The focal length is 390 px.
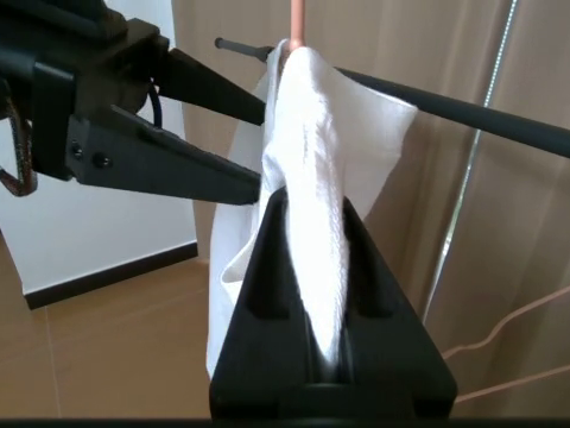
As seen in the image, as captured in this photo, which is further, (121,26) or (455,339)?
(455,339)

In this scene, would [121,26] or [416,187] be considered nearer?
[121,26]

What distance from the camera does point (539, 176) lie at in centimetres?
54.7

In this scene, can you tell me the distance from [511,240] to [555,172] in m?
0.133

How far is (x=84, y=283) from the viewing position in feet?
6.313

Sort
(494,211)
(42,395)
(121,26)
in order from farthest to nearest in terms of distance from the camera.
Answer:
(42,395), (494,211), (121,26)

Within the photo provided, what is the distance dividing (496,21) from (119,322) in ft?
5.912

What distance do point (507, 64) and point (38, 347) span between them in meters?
1.924

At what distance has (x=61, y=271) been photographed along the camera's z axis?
73.79 inches

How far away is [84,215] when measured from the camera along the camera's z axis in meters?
1.813

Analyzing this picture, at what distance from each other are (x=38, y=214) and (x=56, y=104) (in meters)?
1.845

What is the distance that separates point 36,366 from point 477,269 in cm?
169.7

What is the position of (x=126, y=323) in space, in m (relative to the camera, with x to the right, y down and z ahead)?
(-0.738, 0.512, 1.766)

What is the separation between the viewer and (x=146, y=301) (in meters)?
1.893

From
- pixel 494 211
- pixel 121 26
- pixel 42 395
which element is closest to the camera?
pixel 121 26

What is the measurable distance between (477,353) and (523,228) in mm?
298

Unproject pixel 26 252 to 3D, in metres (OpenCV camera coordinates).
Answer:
(-1.202, 0.180, 1.751)

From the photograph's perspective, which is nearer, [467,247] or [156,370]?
[467,247]

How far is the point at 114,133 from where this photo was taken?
16.6 cm

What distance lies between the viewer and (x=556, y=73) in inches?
19.97

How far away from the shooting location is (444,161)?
64.8cm

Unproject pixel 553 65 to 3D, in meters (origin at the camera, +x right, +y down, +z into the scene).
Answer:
(0.356, -0.196, 0.508)

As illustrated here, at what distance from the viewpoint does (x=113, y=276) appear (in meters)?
1.990
